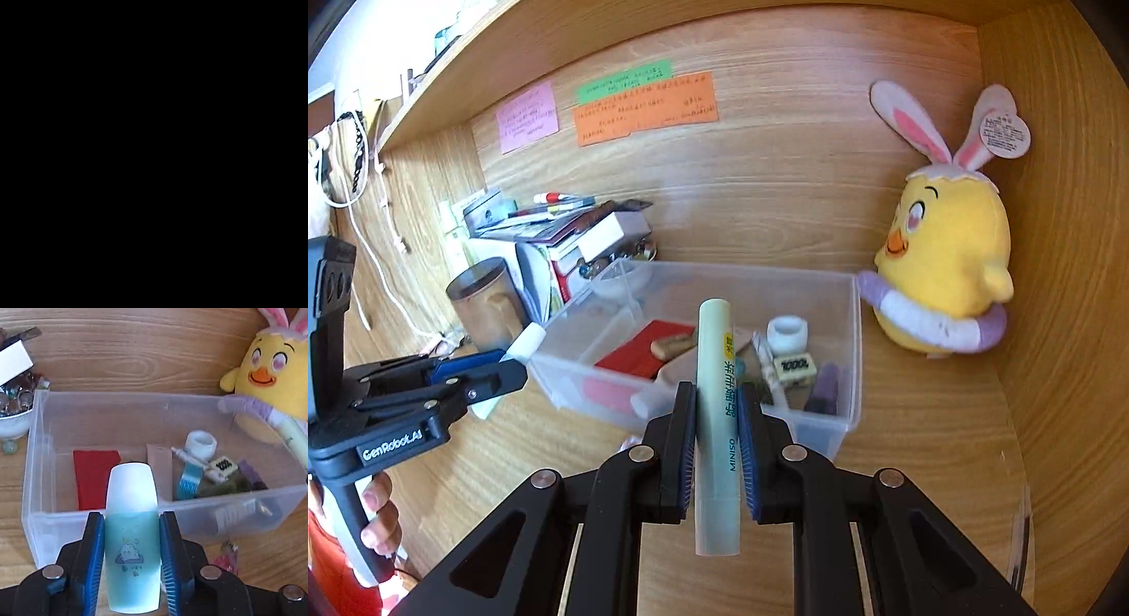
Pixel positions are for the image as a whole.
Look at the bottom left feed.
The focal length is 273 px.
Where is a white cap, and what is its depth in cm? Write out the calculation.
Position in the image: (131, 489)
Edge pixels: (107, 489), (155, 485)
Apparent span = √((155 - 107)² + (489 - 485)²) = 48 px
Real span ≈ 2.3 cm
Distance from the camera = focal length · real span / apparent span = 273 · 2.3 / 48 = 13.1 cm
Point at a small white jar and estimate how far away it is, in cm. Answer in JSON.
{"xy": [200, 445], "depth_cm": 32.2}
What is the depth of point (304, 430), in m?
0.302
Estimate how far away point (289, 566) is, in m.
0.229
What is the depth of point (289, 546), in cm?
24.9
